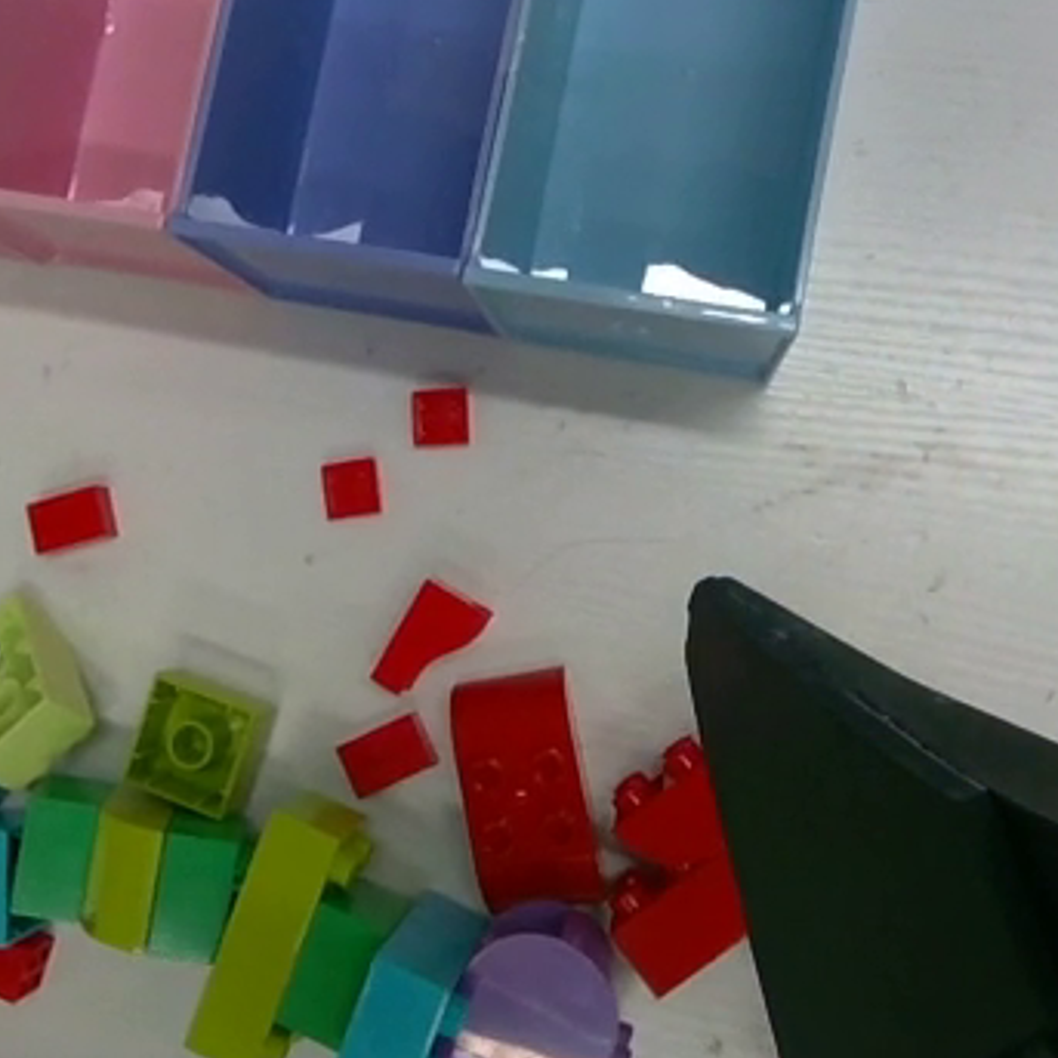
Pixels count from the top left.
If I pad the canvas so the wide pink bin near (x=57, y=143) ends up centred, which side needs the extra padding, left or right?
left
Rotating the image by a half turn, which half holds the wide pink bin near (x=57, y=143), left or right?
right
